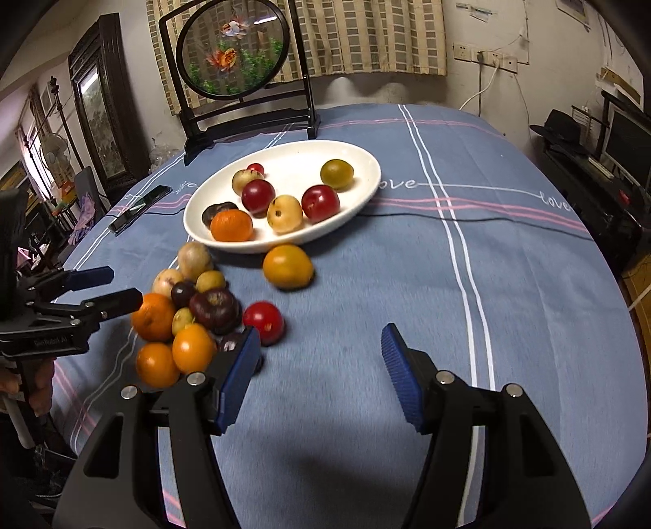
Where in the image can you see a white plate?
(366, 191)

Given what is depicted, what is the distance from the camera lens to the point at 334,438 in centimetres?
12.6

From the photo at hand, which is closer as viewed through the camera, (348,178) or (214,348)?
(214,348)

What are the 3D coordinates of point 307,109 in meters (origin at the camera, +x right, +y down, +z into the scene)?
(-0.035, -0.370, 0.512)

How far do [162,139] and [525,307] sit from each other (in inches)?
74.78

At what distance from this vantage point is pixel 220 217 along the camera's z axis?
0.766ft

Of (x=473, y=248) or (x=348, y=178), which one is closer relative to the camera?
(x=473, y=248)

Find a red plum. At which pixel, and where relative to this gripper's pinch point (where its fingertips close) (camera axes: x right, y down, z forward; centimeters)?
(320,203), offset (-0.4, -9.7, 10.9)

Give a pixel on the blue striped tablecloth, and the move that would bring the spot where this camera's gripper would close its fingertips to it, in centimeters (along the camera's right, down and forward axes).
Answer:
[508,285], offset (15.9, -2.0, 4.3)

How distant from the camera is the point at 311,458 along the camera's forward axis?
117 mm

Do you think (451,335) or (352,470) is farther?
(451,335)

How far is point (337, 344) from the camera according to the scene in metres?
0.170

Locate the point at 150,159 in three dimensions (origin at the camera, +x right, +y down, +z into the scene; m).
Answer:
(-1.177, -0.723, 1.301)

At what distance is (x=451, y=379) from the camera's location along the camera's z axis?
71 millimetres

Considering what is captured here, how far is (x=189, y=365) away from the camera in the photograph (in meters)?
0.147

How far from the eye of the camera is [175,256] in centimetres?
27.7

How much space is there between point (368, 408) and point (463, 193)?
0.259 m

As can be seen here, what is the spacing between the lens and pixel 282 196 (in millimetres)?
239

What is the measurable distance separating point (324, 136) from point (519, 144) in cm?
114.7

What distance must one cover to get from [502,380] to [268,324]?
16.7cm
